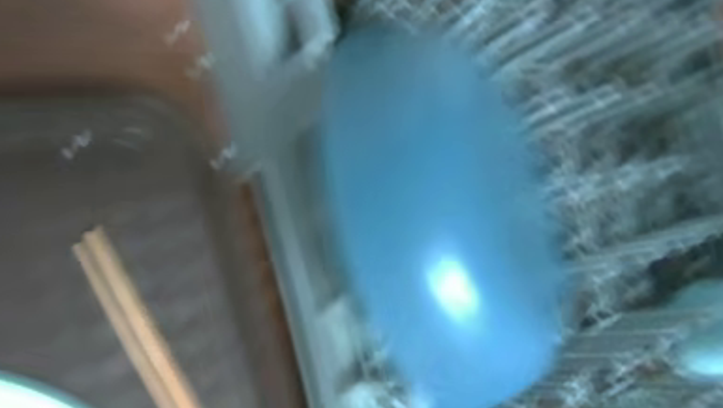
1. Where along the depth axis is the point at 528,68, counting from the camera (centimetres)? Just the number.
47.7
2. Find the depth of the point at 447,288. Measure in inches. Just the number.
9.0
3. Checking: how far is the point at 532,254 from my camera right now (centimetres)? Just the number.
28.9
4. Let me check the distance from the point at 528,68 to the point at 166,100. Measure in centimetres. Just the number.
28.4
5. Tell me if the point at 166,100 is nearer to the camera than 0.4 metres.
yes
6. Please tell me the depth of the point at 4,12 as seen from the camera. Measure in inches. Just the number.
11.4
